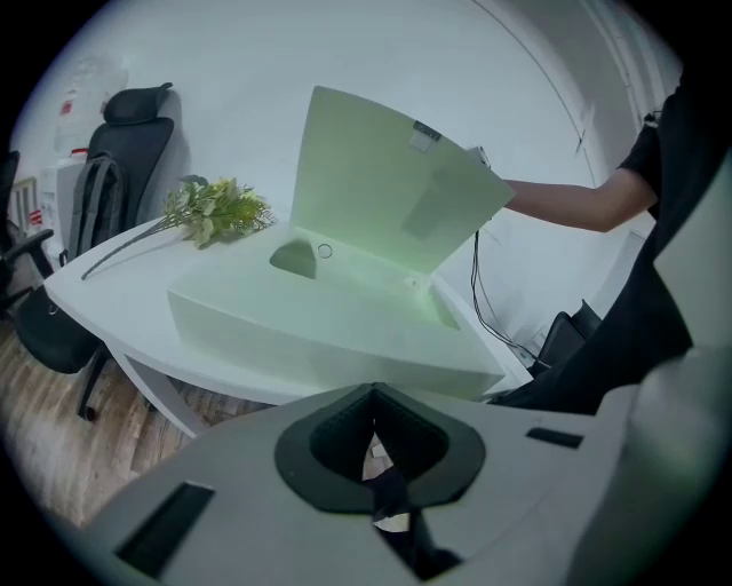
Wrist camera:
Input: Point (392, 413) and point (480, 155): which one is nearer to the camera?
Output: Point (392, 413) is nearer the lens.
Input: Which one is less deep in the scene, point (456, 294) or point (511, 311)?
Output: Should be point (456, 294).
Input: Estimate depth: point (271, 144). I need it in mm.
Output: Roughly 427 millimeters.
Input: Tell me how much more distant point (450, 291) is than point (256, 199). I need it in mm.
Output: 361 millimeters farther.
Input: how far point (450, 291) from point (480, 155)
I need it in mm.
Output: The distance is about 479 millimeters.
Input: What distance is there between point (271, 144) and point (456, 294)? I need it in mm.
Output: Somewhere around 871 millimeters.
